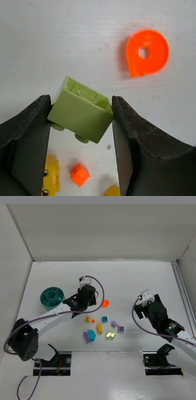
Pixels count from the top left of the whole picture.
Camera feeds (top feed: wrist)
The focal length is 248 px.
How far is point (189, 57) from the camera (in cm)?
28.7
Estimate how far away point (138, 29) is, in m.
0.277
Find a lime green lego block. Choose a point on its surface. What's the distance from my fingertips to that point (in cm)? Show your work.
Where the fingertips would meet: pixel (80, 101), depth ≈ 14.9 cm
Lime green lego block: pixel (83, 116), depth ≈ 13.3 cm
Forward = object depth − fingertip depth = 13.3 − 14.9 = -1.6 cm
Right of the fingertips ≈ 0.2 cm
Down from the fingertips ≈ 0.6 cm
Straight-line distance = √(forward² + right² + down²) = √((-1.6)² + 0.2² + 0.6²) = 1.7 cm
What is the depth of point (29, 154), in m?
0.092
